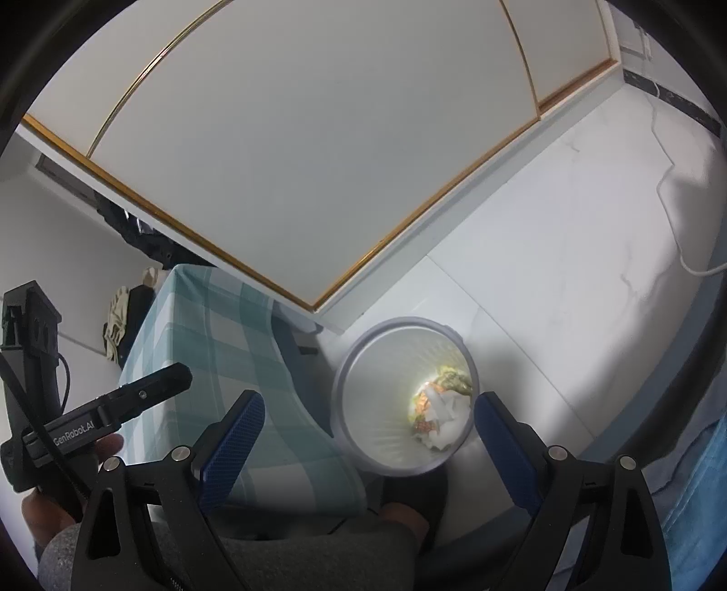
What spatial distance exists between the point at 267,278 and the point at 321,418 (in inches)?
10.90

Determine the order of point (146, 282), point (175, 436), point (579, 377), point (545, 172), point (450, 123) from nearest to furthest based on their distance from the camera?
1. point (175, 436)
2. point (579, 377)
3. point (450, 123)
4. point (545, 172)
5. point (146, 282)

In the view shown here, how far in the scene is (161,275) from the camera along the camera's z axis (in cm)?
147.3

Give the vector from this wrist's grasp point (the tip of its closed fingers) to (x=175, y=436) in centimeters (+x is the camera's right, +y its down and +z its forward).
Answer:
(-20.3, 8.9, 9.0)

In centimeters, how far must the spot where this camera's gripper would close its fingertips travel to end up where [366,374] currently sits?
28.7

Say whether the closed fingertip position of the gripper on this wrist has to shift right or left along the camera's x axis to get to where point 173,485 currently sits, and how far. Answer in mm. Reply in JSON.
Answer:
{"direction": "left", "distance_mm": 56}

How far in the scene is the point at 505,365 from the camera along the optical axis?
476 mm

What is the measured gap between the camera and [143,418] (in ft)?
1.00

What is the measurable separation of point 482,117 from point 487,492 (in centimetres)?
72.6

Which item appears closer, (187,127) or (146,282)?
(187,127)

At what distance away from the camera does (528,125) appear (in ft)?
1.62

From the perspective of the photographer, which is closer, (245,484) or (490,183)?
(245,484)

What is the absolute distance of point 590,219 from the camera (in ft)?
1.52

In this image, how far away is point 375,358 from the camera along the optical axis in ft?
1.34

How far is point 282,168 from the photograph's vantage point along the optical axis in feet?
1.23

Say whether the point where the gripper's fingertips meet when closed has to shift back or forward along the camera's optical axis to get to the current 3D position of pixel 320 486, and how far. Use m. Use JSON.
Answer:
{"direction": "forward", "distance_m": 0.163}

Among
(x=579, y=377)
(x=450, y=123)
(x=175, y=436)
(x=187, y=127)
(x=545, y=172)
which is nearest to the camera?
(x=175, y=436)

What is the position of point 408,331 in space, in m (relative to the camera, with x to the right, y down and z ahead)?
(0.052, 0.021, 0.374)

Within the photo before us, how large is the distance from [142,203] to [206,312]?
21.2 cm

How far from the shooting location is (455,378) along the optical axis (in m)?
0.49

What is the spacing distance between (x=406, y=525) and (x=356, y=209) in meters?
0.54

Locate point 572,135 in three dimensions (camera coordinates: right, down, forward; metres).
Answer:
(0.610, -0.542, 0.540)

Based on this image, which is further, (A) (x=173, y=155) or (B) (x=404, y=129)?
(B) (x=404, y=129)

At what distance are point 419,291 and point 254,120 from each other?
0.49 m

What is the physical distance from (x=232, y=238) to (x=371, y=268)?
30.0 centimetres

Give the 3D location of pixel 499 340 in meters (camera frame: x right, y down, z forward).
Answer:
(0.252, 0.048, 0.501)

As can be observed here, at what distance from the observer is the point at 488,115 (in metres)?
0.45
